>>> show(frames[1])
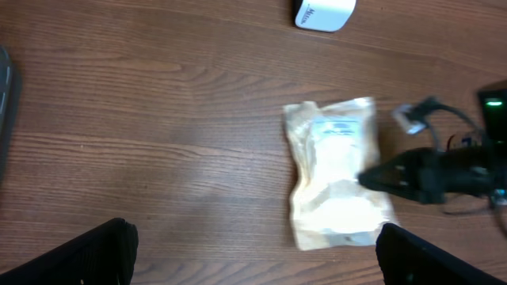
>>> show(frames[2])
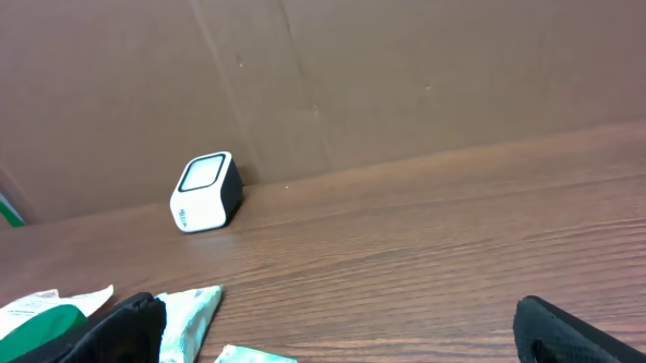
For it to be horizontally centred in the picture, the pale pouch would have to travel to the right.
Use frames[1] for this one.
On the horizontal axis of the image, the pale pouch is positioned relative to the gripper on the right.
